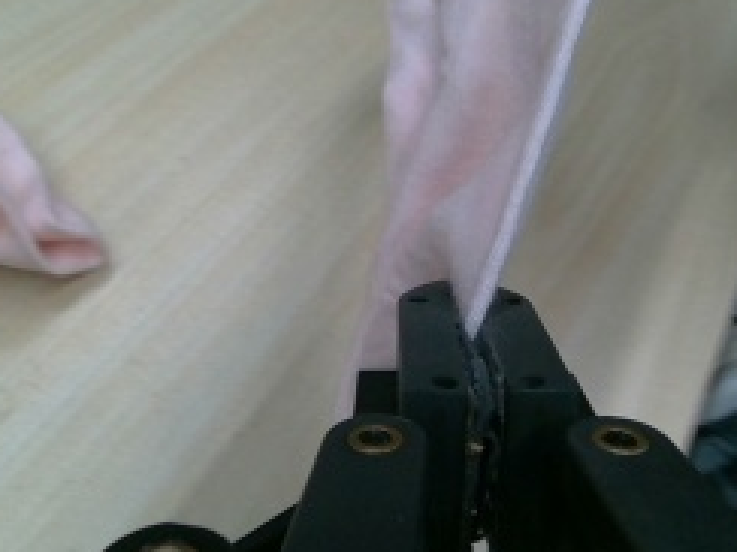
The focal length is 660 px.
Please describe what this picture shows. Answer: A black robotic gripper pinches the edge of a piece of pale pink fabric above a light wood-grain surface, with more pink fabric visible at the left.
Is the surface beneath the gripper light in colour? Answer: Yes, it is.
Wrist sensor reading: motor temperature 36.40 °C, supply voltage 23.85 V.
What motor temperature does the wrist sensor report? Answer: The wrist sensor reports a motor temperature of 36.40 °C.
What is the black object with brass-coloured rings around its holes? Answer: A gripper.
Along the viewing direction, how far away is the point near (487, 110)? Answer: It's roughly 105 mm from the lens.
